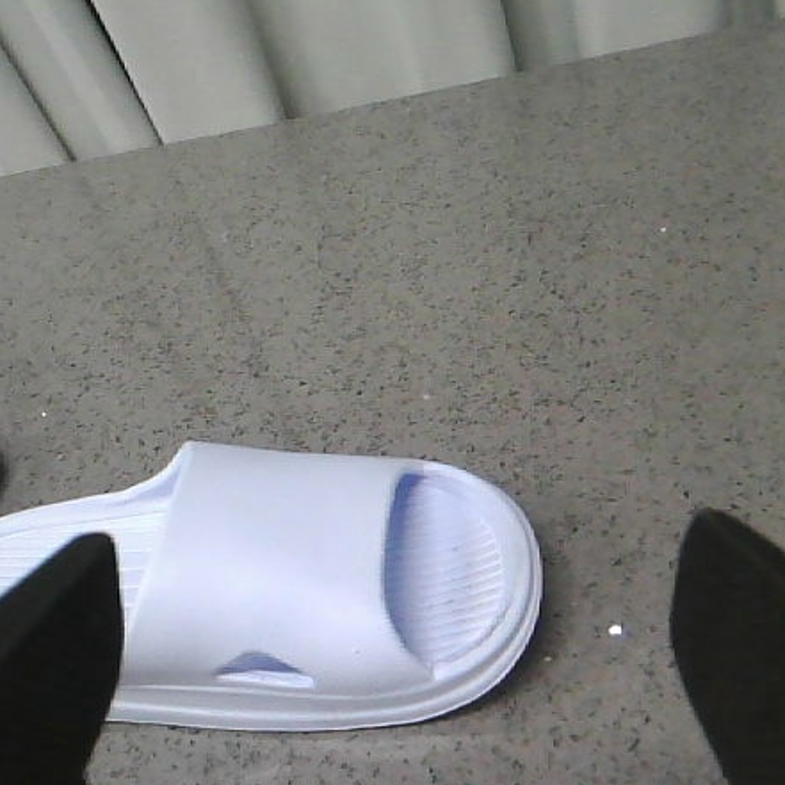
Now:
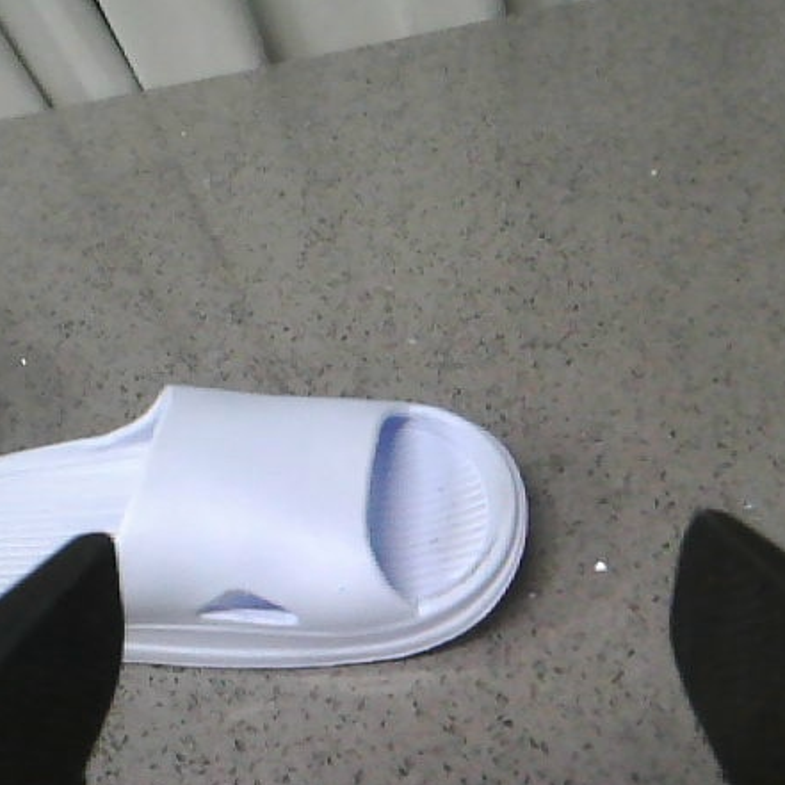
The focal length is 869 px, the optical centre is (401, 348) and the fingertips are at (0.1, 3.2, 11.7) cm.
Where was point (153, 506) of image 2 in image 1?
[173, 564]
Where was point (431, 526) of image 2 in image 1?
[446, 586]
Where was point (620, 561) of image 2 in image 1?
[635, 625]
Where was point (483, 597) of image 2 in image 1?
[498, 661]
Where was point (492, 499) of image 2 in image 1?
[507, 560]
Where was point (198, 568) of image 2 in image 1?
[216, 628]
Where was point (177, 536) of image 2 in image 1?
[195, 595]
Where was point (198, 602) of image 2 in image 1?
[215, 663]
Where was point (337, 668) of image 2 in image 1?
[352, 732]
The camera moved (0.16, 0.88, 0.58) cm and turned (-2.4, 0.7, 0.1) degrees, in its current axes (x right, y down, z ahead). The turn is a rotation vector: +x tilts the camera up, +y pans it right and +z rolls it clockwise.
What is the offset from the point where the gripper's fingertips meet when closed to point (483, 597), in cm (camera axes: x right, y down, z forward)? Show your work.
In image 1: (498, 661)
Lens distortion: small
Corrected for the turn = (498, 661) rotated by (2.4, -0.7, -0.1) degrees = (486, 620)
Disparity in y = 620 - 597 = 23 px
Pixels from centre = 620 - 348 = 272 px
Depth = (focal length * move down - pixels from centre * move ahead) / disparity = (869 * 0.88 - 272 * 0.58) / 23 = (764.72 - 157.76) / 23 = 606.96 / 23 = 26.4 cm
Right of the camera = (x - centre x) * depth / focal length = (483 - 401) * 26.4 / 869 = 2.5 cm
Down from the camera = (y - centre y) * depth / focal length = (597 - 348) * 26.4 / 869 = 7.6 cm
From the fingertips = (right, down, depth) - fingertips = (2.5, 7.6, 26.4) - (0.1, 3.2, 11.7) = (2.4, 4.4, 14.7) cm
Between the fingers? no
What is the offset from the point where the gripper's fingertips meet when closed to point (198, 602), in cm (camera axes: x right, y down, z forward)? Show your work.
In image 1: (215, 663)
Lens distortion: small
Corrected for the turn = (215, 663) rotated by (2.4, -0.7, -0.1) degrees = (207, 624)
Disparity in y = 624 - 602 = 22 px
Pixels from centre = 624 - 348 = 276 px
Depth = (focal length * move down - pixels from centre * move ahead) / disparity = (869 * 0.88 - 276 * 0.58) / 22 = (764.72 - 160.08) / 22 = 604.64 / 22 = 27.5 cm
Right of the camera = (x - centre x) * depth / focal length = (198 - 401) * 27.5 / 869 = -6.4 cm
Down from the camera = (y - centre y) * depth / focal length = (602 - 348) * 27.5 / 869 = 8.0 cm
From the fingertips = (right, down, depth) - fingertips = (-6.4, 8.0, 27.5) - (0.1, 3.2, 11.7) = (-6.5, 4.8, 15.8) cm
Between the fingers? no
